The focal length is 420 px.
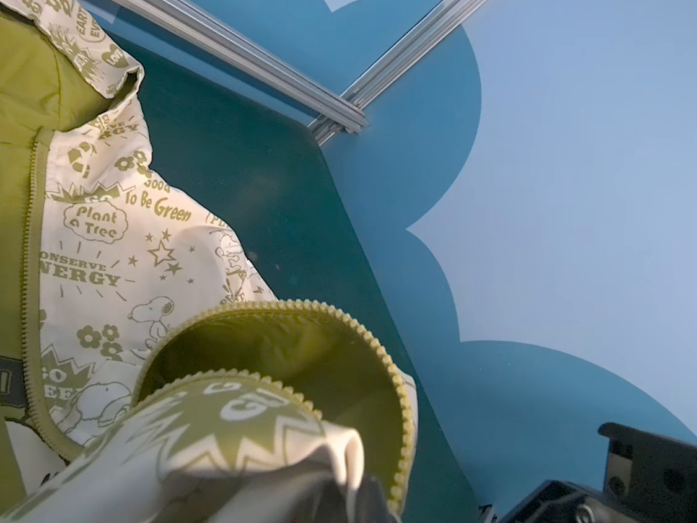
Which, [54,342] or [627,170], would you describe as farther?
[627,170]

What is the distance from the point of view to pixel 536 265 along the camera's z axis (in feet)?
2.145

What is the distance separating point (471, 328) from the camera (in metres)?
0.712

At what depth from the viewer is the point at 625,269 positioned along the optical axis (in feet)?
1.949

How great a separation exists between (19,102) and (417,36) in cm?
58.1

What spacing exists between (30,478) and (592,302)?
666 mm

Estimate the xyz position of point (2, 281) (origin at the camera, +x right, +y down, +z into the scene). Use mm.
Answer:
(-224, 12, 268)

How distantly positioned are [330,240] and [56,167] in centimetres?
41.6

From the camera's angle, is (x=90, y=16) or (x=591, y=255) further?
(x=591, y=255)

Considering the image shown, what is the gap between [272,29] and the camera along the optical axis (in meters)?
0.595

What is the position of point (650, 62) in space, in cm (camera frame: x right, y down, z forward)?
(41.3, -25.4, 56.7)

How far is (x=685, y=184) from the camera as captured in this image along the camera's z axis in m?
0.555

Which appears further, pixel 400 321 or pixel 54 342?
pixel 400 321

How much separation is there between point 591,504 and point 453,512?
0.582 meters

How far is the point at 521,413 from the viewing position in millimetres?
679

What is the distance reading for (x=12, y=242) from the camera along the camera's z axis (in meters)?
0.281

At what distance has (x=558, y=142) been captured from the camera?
63.0cm

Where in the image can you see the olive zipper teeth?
[383,358]
